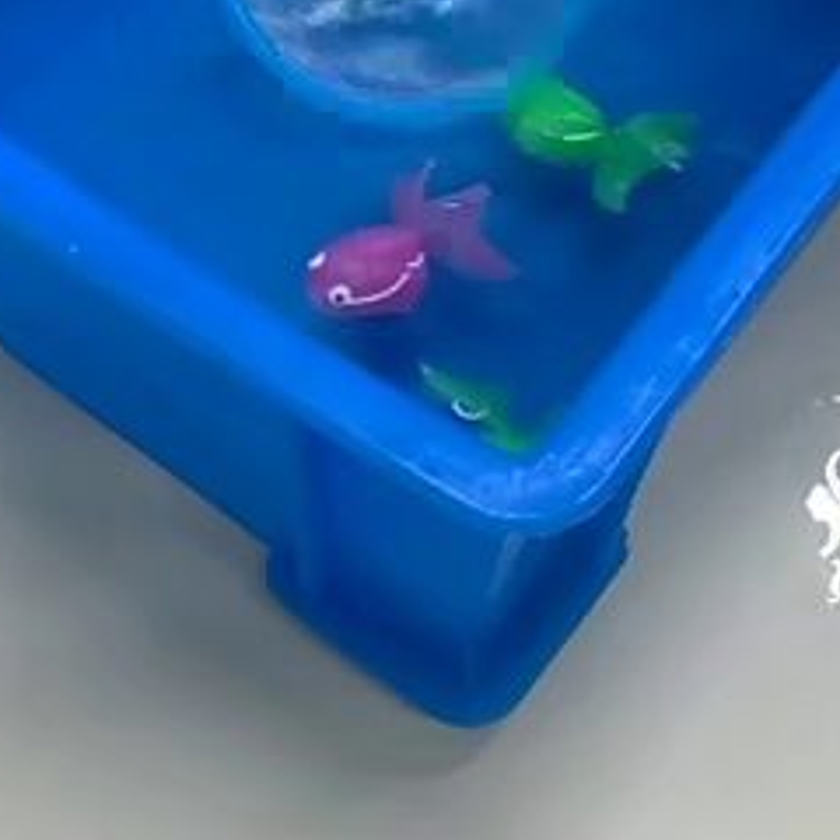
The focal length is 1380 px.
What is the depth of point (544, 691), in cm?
22.2
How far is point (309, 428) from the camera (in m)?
0.176
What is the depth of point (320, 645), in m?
0.228
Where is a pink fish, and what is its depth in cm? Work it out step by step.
Pixel: (397, 257)
Edges: (309, 277), (481, 218)
Apparent size = √((481 − 309)² + (277 − 218)²) = 182 px
Real size ≈ 3.2 cm
Distance = focal length × real size ÷ apparent size = 1380 × 3.2 ÷ 182 = 24.3 cm
